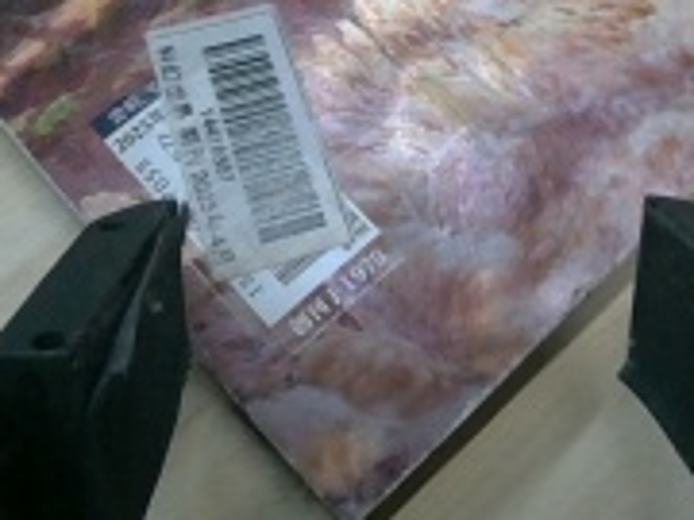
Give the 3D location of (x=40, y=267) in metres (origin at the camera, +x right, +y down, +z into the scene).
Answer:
(-0.043, 0.001, 0.119)

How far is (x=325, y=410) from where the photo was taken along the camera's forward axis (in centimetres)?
11.4

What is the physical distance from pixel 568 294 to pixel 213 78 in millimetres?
63

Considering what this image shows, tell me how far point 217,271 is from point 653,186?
6.6 centimetres

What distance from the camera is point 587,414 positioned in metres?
0.115

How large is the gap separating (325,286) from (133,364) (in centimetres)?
4.6

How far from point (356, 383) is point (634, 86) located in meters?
0.062

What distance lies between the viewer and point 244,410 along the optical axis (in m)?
0.114

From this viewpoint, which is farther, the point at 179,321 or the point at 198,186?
the point at 198,186

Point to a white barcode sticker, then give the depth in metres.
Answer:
(252, 144), 0.126 metres

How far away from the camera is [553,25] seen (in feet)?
0.427

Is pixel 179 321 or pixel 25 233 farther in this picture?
pixel 25 233

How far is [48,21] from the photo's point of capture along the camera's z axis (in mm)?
131

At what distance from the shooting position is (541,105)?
0.128 m

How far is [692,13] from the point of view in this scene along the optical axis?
0.131 meters

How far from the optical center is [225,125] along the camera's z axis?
127 mm

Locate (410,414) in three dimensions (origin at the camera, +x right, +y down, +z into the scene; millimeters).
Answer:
(9, 21, 114)
